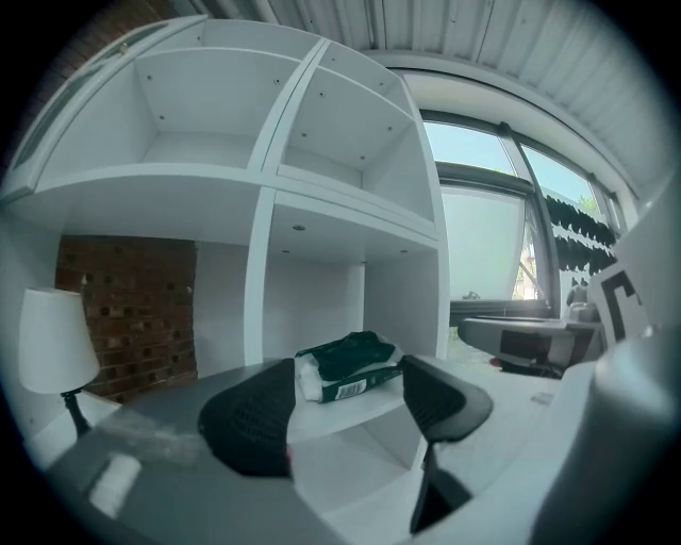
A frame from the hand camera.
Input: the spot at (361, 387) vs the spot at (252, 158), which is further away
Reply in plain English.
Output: Of the spot at (361, 387) and the spot at (252, 158), the one farther from the camera is the spot at (361, 387).
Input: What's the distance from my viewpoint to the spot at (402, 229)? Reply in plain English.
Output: The depth of the spot at (402, 229) is 20.8 cm.
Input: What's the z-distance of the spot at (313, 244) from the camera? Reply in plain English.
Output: The distance from the camera to the spot at (313, 244) is 25.3 cm.
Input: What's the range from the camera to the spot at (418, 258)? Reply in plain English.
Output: The range from the camera to the spot at (418, 258) is 28.2 cm.
